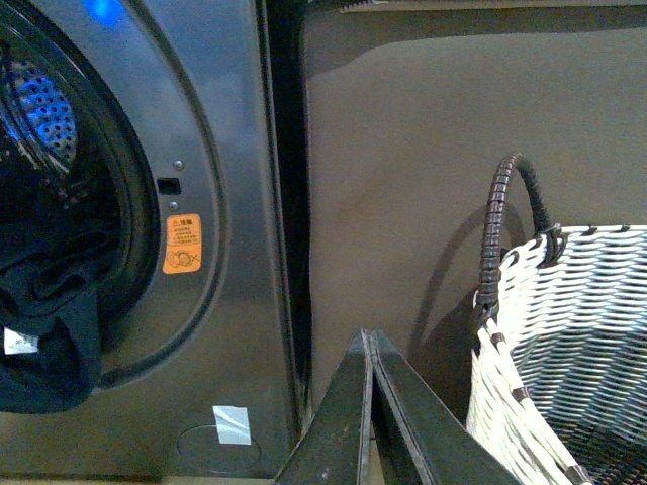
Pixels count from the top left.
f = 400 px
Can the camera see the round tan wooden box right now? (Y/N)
N
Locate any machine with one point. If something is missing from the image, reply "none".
<232, 202>
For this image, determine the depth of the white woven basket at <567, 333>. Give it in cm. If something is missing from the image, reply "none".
approximately 43.2 cm
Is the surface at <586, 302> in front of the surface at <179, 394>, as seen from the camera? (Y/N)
Y
